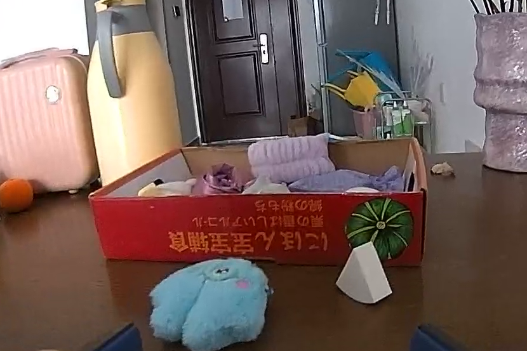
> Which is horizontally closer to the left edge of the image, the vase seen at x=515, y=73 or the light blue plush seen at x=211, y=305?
the light blue plush
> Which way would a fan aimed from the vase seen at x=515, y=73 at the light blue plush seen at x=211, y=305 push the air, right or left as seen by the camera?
left
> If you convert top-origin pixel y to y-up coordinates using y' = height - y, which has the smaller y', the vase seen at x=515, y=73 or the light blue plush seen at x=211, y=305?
the light blue plush
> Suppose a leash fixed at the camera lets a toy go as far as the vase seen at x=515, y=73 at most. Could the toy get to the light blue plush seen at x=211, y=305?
yes
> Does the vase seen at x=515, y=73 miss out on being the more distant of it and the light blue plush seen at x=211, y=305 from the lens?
no
